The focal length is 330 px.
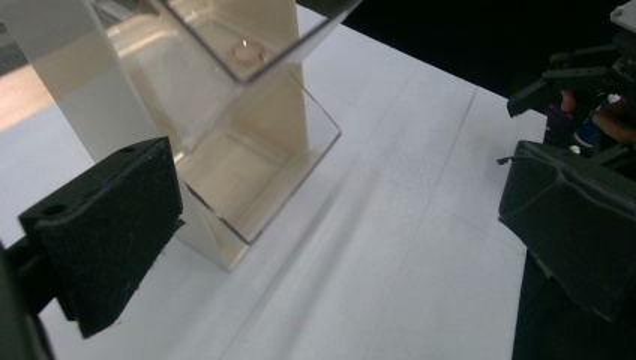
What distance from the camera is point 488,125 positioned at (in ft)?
1.441

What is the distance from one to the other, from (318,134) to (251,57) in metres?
0.091

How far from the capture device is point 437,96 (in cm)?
45.8

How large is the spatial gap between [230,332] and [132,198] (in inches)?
8.29

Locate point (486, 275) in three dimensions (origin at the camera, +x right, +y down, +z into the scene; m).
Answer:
(0.161, 0.091, 0.310)

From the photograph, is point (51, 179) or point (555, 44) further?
point (555, 44)

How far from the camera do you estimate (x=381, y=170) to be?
1.191ft

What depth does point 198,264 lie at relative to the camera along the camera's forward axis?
27.1cm

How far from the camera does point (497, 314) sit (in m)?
0.289

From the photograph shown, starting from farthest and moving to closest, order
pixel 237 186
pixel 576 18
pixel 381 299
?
pixel 576 18, pixel 237 186, pixel 381 299

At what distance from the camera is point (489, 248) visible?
0.329m

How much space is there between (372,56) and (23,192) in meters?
0.446

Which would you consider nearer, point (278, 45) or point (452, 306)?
point (278, 45)

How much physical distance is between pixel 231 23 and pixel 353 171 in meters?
0.185

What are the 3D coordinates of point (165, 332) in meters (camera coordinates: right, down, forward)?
(-0.112, 0.112, 0.238)

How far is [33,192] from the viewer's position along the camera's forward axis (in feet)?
0.933

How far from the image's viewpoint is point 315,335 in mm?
254

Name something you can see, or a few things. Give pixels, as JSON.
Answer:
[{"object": "clear two-level box", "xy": [248, 173]}]
